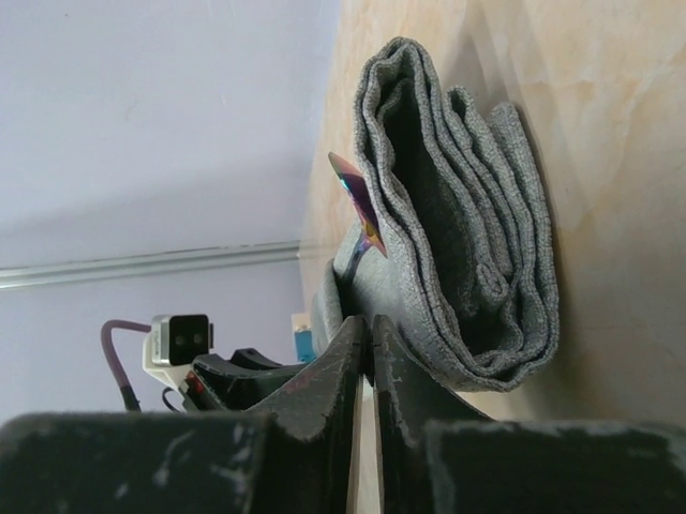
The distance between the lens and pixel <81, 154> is 50 cm.
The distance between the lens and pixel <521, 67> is 11 cm.
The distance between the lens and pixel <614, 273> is 8 cm.
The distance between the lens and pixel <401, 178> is 12 cm.
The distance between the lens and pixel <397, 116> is 12 cm.
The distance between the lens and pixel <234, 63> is 38 cm.
